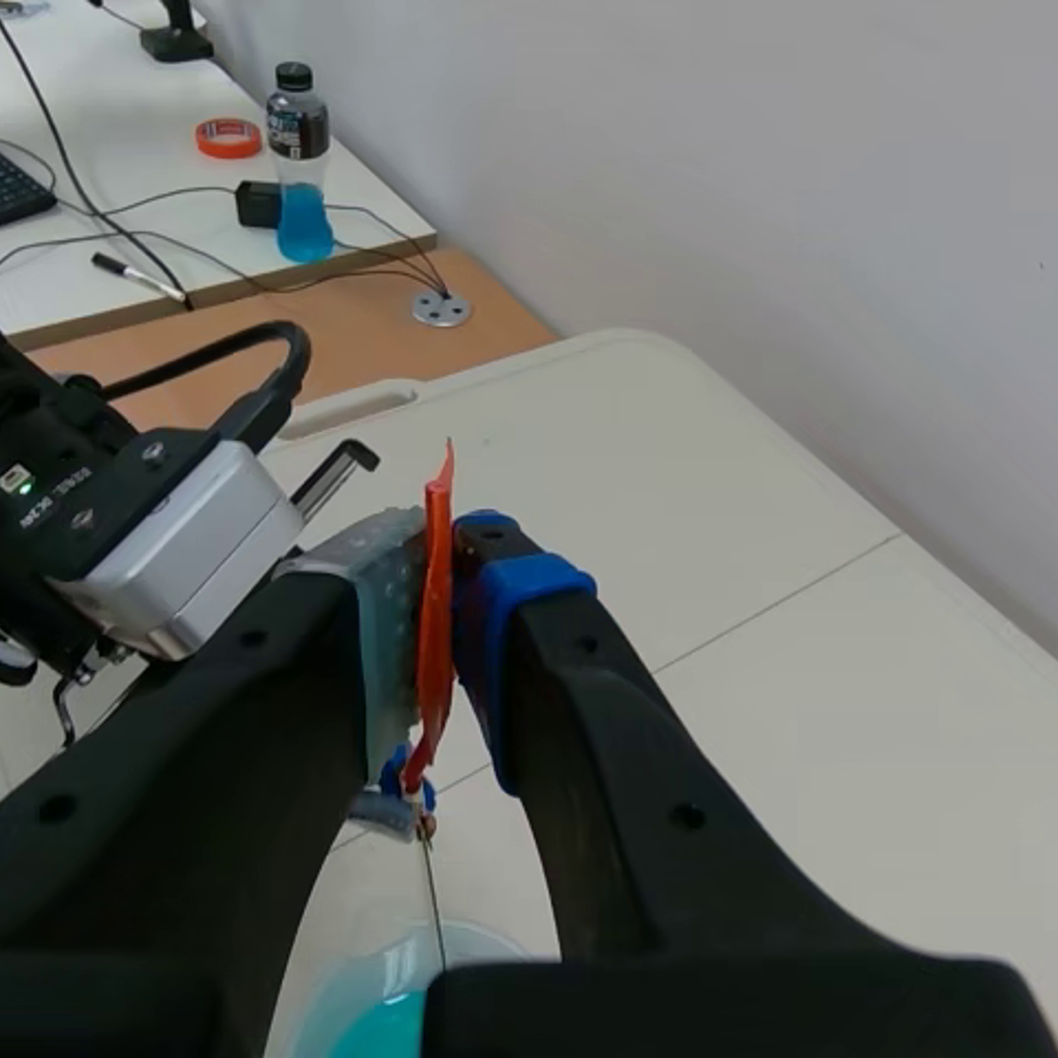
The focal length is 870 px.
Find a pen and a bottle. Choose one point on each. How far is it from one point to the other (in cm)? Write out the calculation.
Pen: pixel (106, 263), depth ≈ 101.4 cm
Bottle: pixel (298, 115), depth ≈ 94.8 cm
Difference in the image plane ≈ 28.4 cm
Depth difference = 101.4 - 94.8 = 6.6 cm
Total distance = √(difference in the image plane² + depth difference²) = √(28.4² + 6.6²) = 29.2 cm
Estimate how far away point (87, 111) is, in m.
1.271
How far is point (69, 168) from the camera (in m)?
1.155
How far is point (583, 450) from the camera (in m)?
0.595
